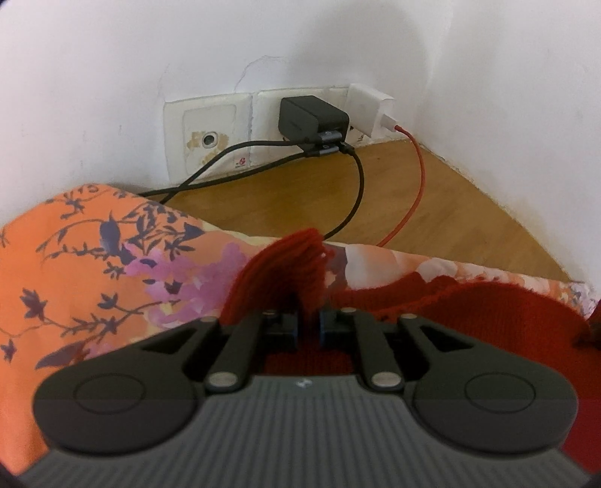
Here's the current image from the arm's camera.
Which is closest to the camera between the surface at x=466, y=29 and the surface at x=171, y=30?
the surface at x=171, y=30
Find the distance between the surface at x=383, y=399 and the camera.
approx. 0.053 m
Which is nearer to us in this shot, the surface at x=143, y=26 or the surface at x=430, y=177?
the surface at x=143, y=26
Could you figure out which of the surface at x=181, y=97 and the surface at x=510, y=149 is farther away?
the surface at x=510, y=149
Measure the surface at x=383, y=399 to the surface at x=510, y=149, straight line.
approx. 0.451 m
